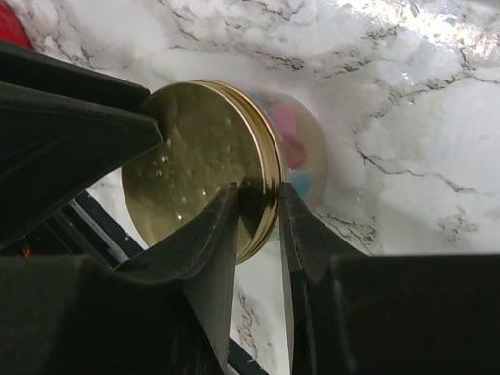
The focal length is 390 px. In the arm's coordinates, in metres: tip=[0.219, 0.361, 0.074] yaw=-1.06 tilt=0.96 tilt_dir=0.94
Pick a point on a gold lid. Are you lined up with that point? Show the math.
Gold lid: at (219, 139)
Going straight down, the gripper lands at: (259, 193)
Gap right in the picture: about -0.015 m
Gap up in the picture: about 0.021 m
Picture right, in the arm's axes = (cos(yaw), sin(yaw)) = (cos(-1.06), sin(-1.06)) = (0.489, -0.872)
Picture up, in the arm's axes = (-sin(yaw), cos(yaw)) = (0.872, 0.489)
Move = gap right * picture right + gap up * picture up = -0.015 * (0.489, -0.872) + 0.021 * (0.872, 0.489) = (0.011, 0.023) m
New position = tip + move = (0.219, 0.361) + (0.011, 0.023) = (0.230, 0.384) m
Distance to move = sqrt(0.011^2 + 0.023^2) = 0.025 m
Lined up (within 0.02 m)? 0.025 >= 0.02, so no
